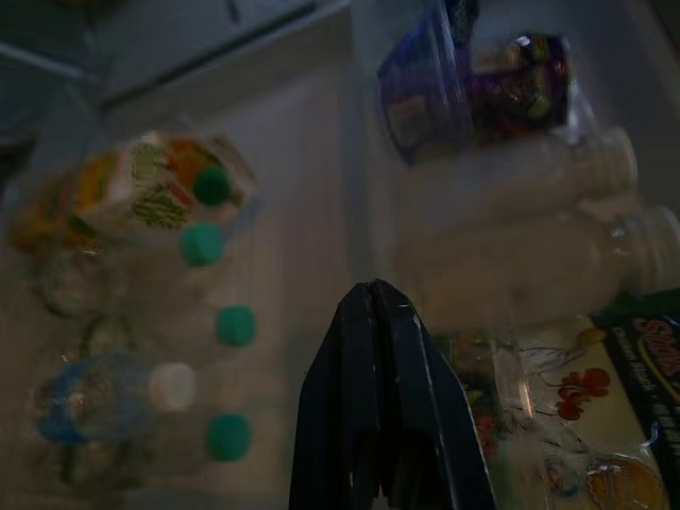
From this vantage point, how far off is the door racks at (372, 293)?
About 9.7 cm from the camera.
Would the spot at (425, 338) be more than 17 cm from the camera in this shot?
No.
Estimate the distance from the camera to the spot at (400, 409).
Its depth is about 6.7 cm.
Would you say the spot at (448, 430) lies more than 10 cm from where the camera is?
No.
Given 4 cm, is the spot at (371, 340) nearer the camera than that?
No.
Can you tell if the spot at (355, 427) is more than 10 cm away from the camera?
No.
